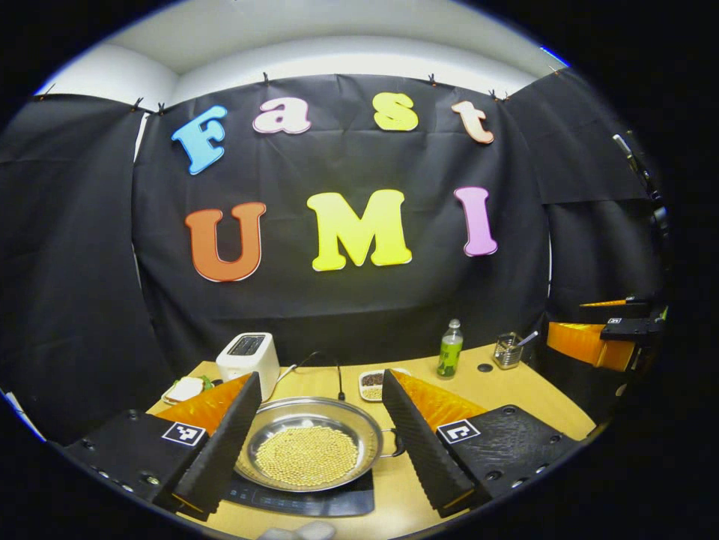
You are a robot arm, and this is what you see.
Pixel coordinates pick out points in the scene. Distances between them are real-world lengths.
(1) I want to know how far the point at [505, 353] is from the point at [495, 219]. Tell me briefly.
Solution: Approximately 573 mm.
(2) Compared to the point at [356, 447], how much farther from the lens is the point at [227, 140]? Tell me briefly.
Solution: That's about 335 mm.
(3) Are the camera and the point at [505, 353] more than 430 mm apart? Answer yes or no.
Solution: yes
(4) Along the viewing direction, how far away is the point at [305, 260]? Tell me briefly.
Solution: 754 mm from the camera.
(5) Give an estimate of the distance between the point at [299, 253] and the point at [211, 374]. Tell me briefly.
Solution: Around 555 mm.
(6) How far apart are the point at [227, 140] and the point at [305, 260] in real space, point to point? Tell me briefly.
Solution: That's roughly 596 mm.
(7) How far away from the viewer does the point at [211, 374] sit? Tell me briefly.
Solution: Around 603 mm.
